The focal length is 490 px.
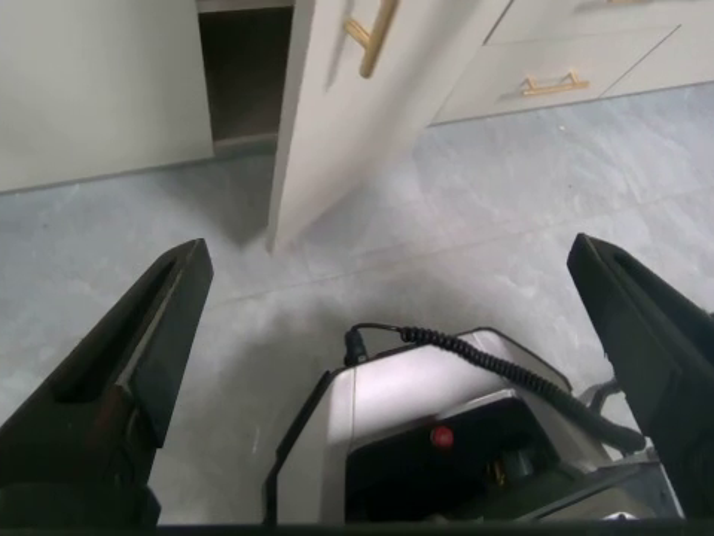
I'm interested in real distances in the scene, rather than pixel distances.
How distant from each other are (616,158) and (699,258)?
0.302m

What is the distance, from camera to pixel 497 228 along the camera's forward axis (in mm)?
1020

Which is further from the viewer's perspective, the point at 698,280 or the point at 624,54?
the point at 698,280

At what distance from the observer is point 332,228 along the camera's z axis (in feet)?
3.073

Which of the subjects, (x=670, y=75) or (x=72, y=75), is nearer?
(x=72, y=75)

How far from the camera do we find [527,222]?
1042 millimetres

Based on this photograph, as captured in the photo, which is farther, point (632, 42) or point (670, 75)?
point (670, 75)

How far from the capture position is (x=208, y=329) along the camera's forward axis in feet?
2.734

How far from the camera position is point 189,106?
25.91 inches

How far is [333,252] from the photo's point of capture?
925 millimetres

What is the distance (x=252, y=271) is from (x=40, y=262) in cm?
34.5

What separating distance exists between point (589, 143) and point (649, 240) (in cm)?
26.1

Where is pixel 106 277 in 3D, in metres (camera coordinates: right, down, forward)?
(-0.427, 0.017, 0.817)

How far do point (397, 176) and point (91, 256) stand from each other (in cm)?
58.6

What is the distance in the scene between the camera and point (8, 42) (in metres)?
0.475

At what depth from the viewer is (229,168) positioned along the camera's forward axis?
3.034ft

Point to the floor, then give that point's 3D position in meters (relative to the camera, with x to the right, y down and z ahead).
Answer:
(479,224), at (0.252, -0.091, 1.013)

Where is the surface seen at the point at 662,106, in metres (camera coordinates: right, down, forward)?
(0.775, -0.410, 1.232)
